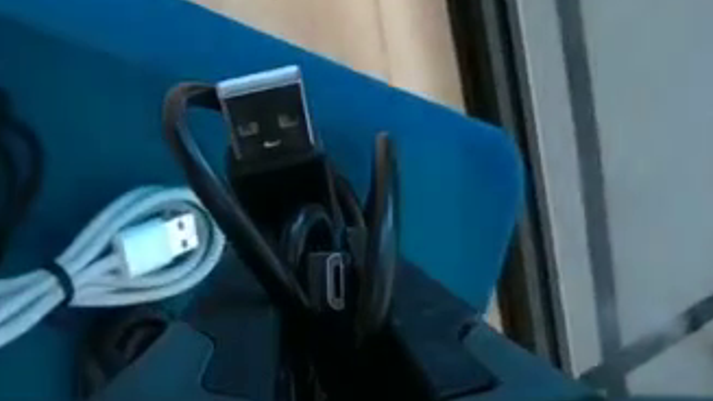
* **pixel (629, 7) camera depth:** 1837 millimeters.
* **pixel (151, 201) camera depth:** 218 millimeters.
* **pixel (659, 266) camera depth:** 2054 millimeters.
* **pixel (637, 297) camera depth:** 2017 millimeters.
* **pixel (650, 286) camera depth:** 2040 millimeters.
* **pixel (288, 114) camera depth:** 97 millimeters.
